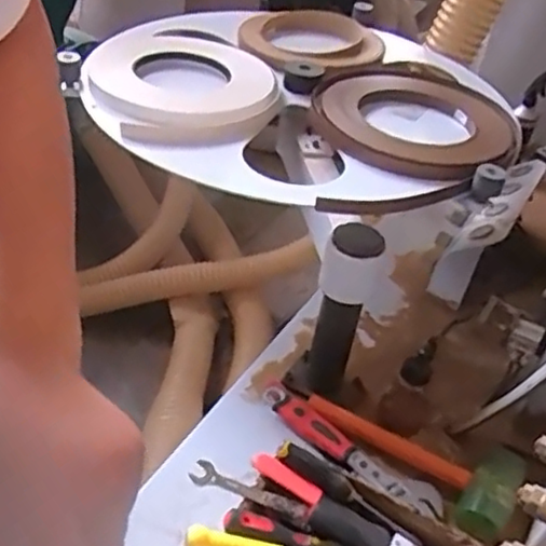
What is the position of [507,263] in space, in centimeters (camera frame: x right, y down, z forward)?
(44.4, -1.7, 135.6)

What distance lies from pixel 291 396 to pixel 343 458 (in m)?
0.12

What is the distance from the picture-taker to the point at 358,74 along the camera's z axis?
4.315 ft

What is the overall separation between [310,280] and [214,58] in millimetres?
1042

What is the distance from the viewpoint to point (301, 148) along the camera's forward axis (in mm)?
1154

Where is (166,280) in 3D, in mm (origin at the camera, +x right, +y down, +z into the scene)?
(-306, 20, 2031)

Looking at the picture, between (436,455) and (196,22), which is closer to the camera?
(436,455)

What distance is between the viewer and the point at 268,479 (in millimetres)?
893

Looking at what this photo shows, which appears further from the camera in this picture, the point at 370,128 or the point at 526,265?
the point at 526,265

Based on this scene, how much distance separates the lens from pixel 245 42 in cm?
134.6

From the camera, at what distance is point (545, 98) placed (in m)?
1.65

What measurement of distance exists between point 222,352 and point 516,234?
854 mm

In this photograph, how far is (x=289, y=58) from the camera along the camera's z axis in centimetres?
129.3

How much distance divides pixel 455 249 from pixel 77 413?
1.03 metres

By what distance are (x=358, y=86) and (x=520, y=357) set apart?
0.54 metres

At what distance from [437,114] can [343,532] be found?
2.277 feet

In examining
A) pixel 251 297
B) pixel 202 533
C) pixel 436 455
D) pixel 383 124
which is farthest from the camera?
pixel 251 297

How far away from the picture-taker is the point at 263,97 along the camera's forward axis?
3.907ft

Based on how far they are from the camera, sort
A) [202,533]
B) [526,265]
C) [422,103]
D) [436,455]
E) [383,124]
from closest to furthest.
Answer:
[202,533] → [436,455] → [383,124] → [422,103] → [526,265]

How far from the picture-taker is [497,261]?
1.34 meters

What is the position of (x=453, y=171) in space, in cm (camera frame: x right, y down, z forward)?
(25.9, -14.6, 102.5)

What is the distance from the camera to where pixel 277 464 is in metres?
0.90

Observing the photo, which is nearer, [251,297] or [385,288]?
[385,288]
